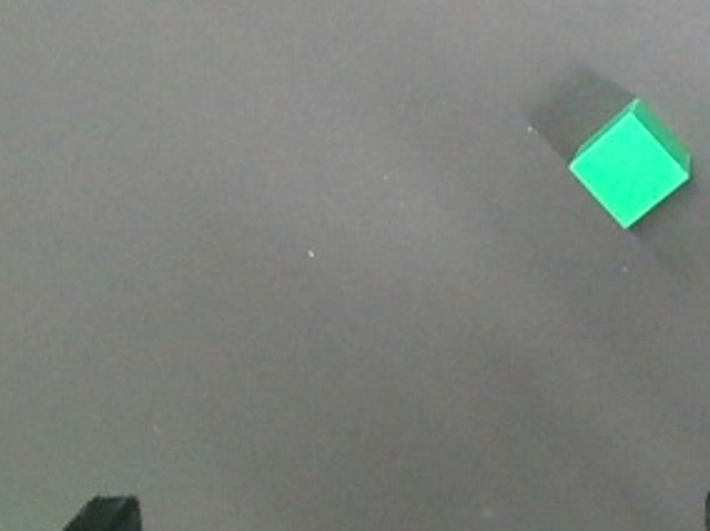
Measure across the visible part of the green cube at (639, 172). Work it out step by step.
Real size ≈ 3.7 cm
Opposite edges: (602, 131), (664, 199)
Size in the image = √((664 − 602)² + (199 − 131)²) = 92 px
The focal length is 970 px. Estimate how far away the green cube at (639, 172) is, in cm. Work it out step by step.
Distance = focal length × real size ÷ size in the image = 970 × 3.7 ÷ 92 = 39.0 cm
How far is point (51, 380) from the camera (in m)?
0.529
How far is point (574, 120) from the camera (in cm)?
42.8
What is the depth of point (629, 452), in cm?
46.6
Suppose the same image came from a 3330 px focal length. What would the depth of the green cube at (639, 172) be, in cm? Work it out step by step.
Distance = focal length × real size ÷ size in the image = 3330 × 3.7 ÷ 92 = 133.9 cm
